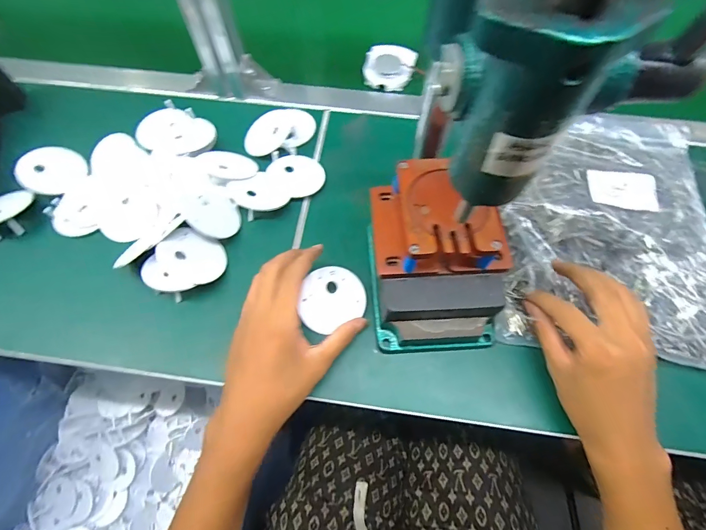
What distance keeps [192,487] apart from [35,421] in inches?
18.57

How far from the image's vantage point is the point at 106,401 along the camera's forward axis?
62.2cm

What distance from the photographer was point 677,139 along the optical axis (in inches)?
17.01

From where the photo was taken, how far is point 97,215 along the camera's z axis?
15.65 inches

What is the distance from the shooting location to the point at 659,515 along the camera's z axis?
0.898 feet

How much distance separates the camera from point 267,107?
474mm

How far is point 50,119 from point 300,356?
1.639ft

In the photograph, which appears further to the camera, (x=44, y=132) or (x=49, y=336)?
(x=44, y=132)

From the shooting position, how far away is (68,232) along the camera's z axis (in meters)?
0.386

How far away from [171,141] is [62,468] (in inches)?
22.54

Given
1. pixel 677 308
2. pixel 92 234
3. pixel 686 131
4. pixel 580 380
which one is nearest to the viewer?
pixel 580 380

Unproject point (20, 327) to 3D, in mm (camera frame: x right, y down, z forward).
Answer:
(-308, 58, 344)

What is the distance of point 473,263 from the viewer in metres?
0.301

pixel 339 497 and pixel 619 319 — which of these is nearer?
pixel 619 319

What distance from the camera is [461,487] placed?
447 millimetres

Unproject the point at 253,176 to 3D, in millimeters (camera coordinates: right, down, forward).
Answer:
(-111, -98, 413)

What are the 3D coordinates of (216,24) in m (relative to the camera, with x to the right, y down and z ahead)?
(-0.146, -0.256, 0.395)

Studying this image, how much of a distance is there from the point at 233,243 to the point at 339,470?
0.307 meters

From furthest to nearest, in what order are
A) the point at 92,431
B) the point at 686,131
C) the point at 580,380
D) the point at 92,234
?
the point at 92,431
the point at 686,131
the point at 92,234
the point at 580,380

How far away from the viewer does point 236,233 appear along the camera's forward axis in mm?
392

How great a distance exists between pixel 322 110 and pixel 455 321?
0.313 metres

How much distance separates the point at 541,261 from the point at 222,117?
40.2 cm

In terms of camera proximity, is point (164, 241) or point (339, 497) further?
point (339, 497)
